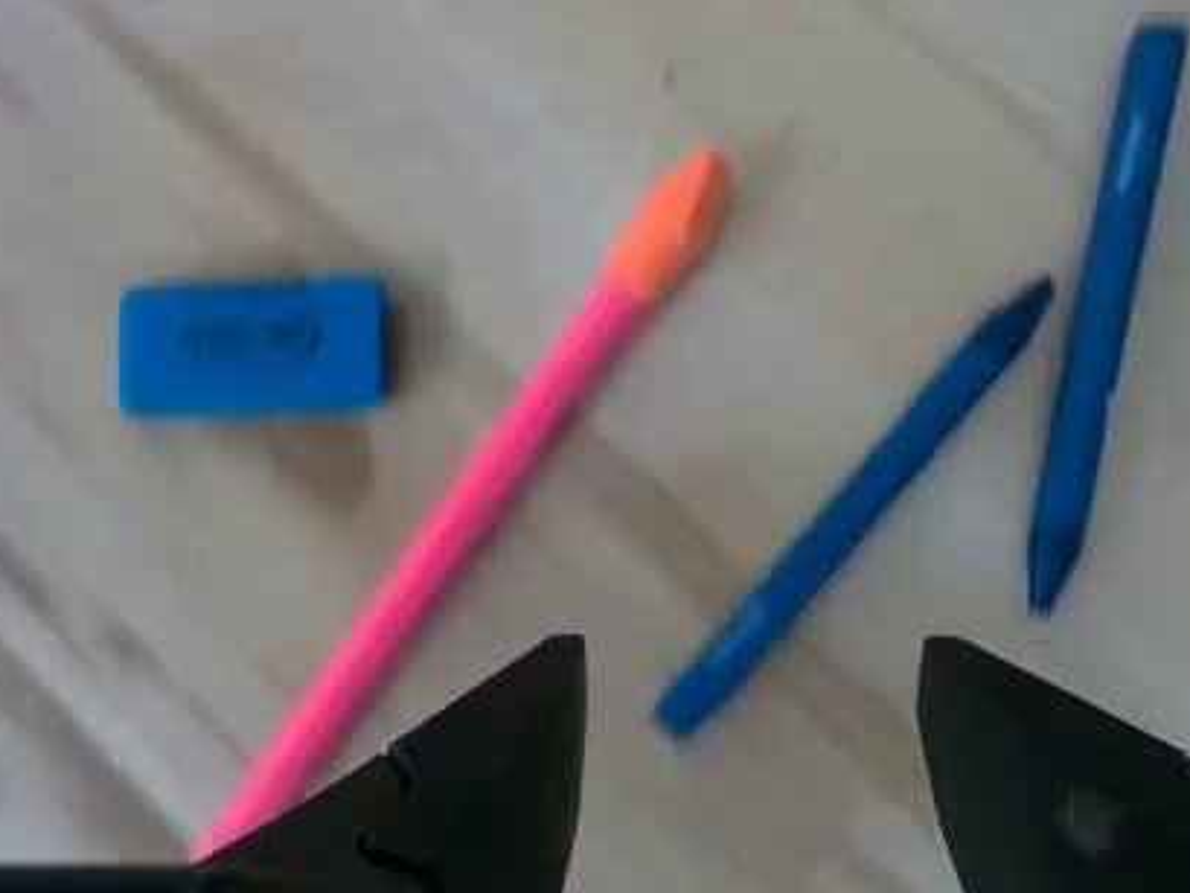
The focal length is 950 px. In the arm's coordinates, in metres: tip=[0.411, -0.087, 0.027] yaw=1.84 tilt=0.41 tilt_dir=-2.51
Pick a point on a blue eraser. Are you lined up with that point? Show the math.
Blue eraser: at (242, 350)
Spot straight below the gripper: (789, 650)
Offset right in the picture ≈ -0.090 m
Offset up in the picture ≈ 0.050 m
Picture right, in the arm's axes = (cos(yaw), sin(yaw)) = (cos(1.84), sin(1.84)) = (-0.266, 0.964)
Picture up, in the arm's axes = (-sin(yaw), cos(yaw)) = (-0.964, -0.266)
Move = offset right * picture right + offset up * picture up = -0.090 * (-0.266, 0.964) + 0.050 * (-0.964, -0.266) = (-0.024, -0.100) m
Target = tip + move = (0.411, -0.087) + (-0.024, -0.100) = (0.387, -0.187) m
Distance to move = sqrt((-0.024)^2 + (-0.100)^2) = 0.103 m
Lined up (within 0.02 m)? 0.103 >= 0.02, so no
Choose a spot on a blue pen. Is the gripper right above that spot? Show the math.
Blue pen: at (699, 690)
Spot straight below the gripper: (789, 650)
Offset right in the picture ≈ -0.013 m
Offset up in the picture ≈ -0.007 m
Picture right, in the arm's axes = (cos(yaw), sin(yaw)) = (cos(1.84), sin(1.84)) = (-0.266, 0.964)
Picture up, in the arm's axes = (-sin(yaw), cos(yaw)) = (-0.964, -0.266)
Move = offset right * picture right + offset up * picture up = -0.013 * (-0.266, 0.964) + (-0.007) * (-0.964, -0.266) = (0.010, -0.011) m
Target = tip + move = (0.411, -0.087) + (0.010, -0.011) = (0.421, -0.098) m
Distance to move = sqrt(0.010^2 + (-0.011)^2) = 0.015 m
Lined up (within 0.02 m)? 0.015 < 0.02, so yes
